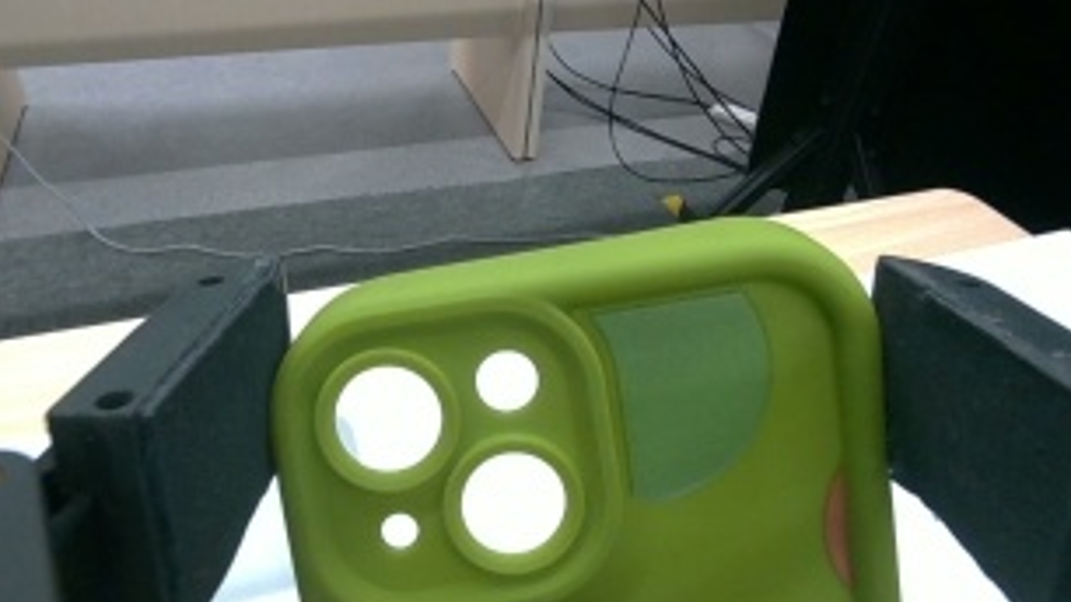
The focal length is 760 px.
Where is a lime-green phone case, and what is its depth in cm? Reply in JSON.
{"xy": [680, 341], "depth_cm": 8.8}
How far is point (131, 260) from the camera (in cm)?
148.5
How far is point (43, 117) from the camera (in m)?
1.887
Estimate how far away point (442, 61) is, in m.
2.333
